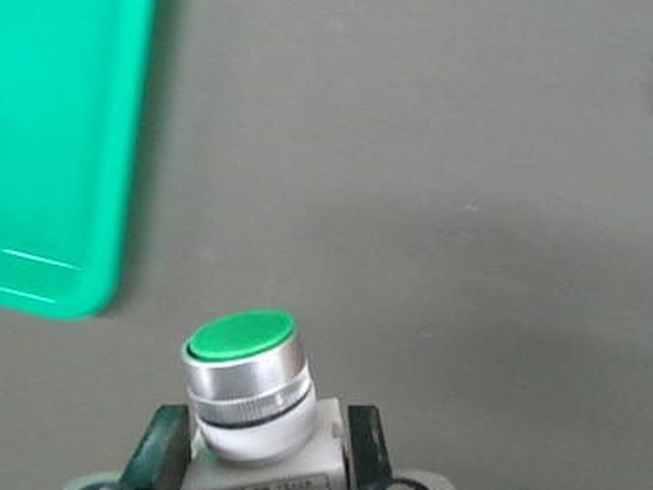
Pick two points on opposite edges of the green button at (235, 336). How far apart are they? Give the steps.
Physical size ≈ 2.2 cm
Edges: (190, 348), (292, 323)
Size in the image = √((292 − 190)² + (348 − 323)²) = 105 px
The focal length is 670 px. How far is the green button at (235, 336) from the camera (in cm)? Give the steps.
Distance from the camera = focal length × physical size ÷ size in the image = 670 × 2.2 ÷ 105 = 14.0 cm
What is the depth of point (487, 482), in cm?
42.1
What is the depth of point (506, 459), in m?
0.415
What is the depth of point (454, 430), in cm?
41.4
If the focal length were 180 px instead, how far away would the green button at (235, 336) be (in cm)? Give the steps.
Distance from the camera = focal length × physical size ÷ size in the image = 180 × 2.2 ÷ 105 = 3.8 cm
